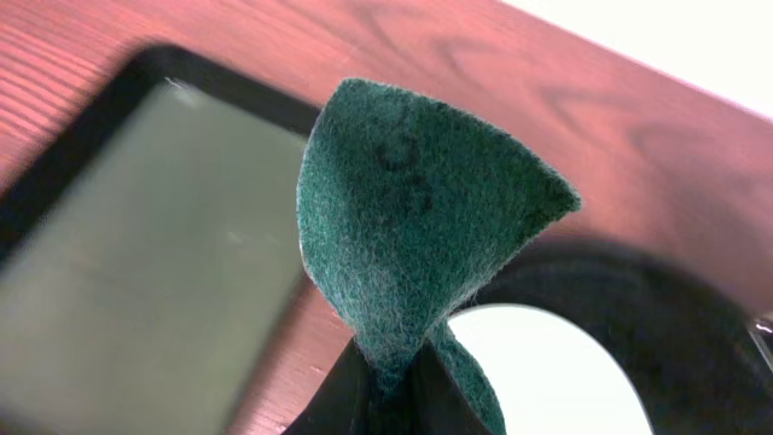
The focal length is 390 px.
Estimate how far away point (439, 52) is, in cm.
36.6
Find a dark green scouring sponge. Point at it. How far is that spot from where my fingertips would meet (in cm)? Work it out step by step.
Where the fingertips would meet: pixel (386, 357), depth ≈ 9.5 cm
Dark green scouring sponge: pixel (428, 195), depth ≈ 7.9 cm
Forward = object depth − fingertip depth = 7.9 − 9.5 = -1.6 cm
Right of the fingertips ≈ 0.9 cm
Down from the fingertips ≈ -3.8 cm
Distance = √(forward² + right² + down²) = √((-1.6)² + 0.9² + (-3.8)²) = 4.2 cm
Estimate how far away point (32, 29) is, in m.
0.31
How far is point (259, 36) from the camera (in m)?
0.34
